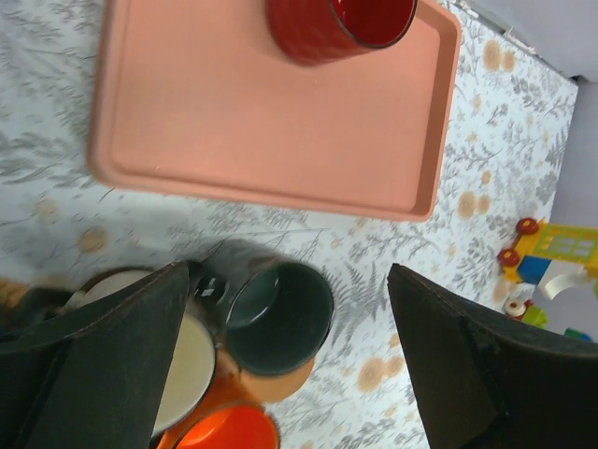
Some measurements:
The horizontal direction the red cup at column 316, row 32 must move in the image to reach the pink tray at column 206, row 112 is left.
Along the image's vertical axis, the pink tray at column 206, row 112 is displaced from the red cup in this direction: down.
